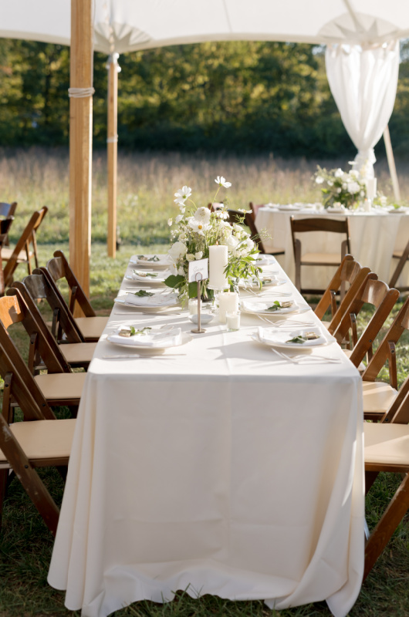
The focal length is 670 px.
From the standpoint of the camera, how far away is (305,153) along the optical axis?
18.1 meters

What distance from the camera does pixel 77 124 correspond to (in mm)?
4500

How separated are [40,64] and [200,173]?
6.00 m

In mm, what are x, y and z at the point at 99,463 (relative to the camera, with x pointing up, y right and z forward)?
(-446, -304, 1929)

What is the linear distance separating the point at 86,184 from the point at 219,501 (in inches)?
122

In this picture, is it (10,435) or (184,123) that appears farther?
(184,123)

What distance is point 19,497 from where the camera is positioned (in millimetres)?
2791

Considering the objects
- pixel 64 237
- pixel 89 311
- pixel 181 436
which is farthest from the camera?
pixel 64 237

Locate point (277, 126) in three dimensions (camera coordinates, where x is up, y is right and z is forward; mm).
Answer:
(4952, 1979, 18156)

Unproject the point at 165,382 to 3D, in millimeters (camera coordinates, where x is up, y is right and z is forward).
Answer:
(-213, -113, 1934)

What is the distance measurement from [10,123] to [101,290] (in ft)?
39.7

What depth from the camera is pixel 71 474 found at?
6.45 feet

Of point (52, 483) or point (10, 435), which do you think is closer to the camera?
point (10, 435)

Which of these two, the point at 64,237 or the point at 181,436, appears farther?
the point at 64,237

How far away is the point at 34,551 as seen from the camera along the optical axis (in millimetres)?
2400

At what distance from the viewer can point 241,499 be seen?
198 cm

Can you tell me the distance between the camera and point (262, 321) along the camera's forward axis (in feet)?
8.95

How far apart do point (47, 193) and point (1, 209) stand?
22.9 ft

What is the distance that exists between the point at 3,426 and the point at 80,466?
13.1 inches

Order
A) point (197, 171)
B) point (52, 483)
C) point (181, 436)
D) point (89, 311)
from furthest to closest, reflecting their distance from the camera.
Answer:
point (197, 171) → point (89, 311) → point (52, 483) → point (181, 436)

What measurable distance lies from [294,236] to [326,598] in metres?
4.19

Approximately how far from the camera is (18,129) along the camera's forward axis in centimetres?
1738

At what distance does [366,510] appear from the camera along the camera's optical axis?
8.81ft
